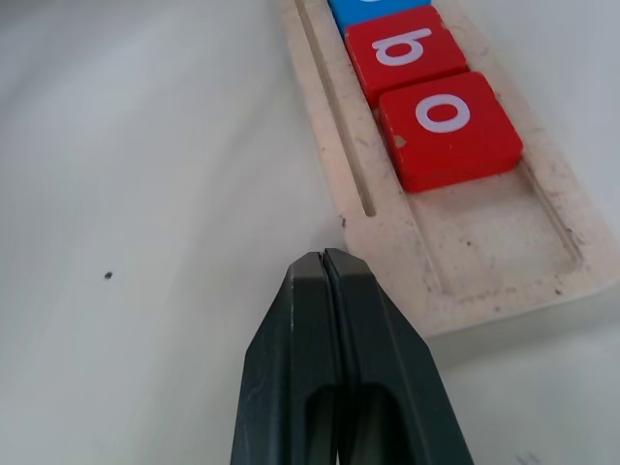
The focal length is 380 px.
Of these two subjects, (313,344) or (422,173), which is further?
(422,173)

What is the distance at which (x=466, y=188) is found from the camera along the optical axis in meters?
0.10

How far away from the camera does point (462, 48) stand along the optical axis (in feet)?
0.40

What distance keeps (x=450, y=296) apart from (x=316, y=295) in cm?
4.0

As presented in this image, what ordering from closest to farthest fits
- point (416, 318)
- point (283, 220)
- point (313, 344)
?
1. point (313, 344)
2. point (416, 318)
3. point (283, 220)

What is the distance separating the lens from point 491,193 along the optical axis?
0.339ft

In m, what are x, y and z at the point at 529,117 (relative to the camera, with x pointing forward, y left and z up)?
(0.110, -0.066, 0.033)

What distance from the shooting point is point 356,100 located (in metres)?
0.12

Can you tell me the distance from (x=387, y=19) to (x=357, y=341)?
0.11 metres

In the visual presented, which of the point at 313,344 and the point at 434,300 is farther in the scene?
the point at 434,300

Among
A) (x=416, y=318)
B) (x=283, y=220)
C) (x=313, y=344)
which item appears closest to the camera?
(x=313, y=344)

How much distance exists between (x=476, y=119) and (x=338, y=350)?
76 millimetres

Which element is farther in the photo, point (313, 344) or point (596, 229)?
point (596, 229)

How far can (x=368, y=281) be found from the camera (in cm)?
7.4

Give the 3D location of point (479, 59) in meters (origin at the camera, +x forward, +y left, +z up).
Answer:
(0.120, -0.056, 0.055)

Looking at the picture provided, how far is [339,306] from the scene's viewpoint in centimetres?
6.8

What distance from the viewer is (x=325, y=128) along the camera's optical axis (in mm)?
119

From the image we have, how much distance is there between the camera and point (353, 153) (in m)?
0.11

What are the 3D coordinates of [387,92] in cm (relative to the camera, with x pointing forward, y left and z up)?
(11.3, -2.5, 4.1)

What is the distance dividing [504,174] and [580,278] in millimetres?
33

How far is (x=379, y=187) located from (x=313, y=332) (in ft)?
0.18

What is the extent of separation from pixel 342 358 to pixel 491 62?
108 mm

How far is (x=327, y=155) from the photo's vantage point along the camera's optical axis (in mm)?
114
